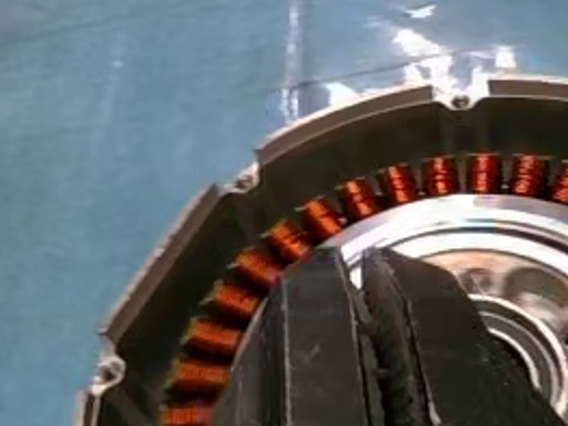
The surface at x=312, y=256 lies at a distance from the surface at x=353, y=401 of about 0.04 m.
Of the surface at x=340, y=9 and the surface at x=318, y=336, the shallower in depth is the surface at x=318, y=336.
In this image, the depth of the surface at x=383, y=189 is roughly 0.14 m.
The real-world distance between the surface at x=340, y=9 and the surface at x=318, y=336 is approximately 0.13 m.
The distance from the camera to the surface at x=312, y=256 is 0.11 m.
